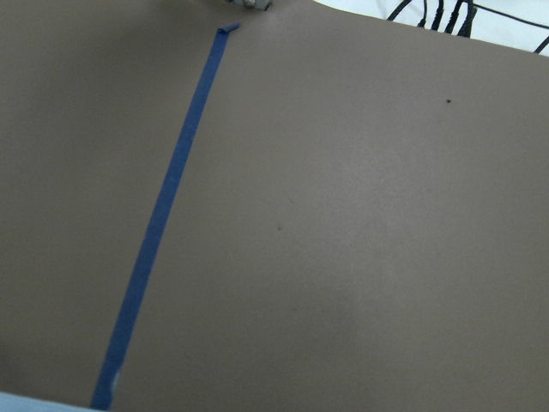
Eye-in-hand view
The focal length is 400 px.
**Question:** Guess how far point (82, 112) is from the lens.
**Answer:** 0.269 m

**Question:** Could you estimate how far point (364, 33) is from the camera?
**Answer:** 0.341 m

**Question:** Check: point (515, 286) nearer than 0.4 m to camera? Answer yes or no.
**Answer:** Yes

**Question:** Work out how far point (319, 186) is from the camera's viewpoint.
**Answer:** 0.266 m

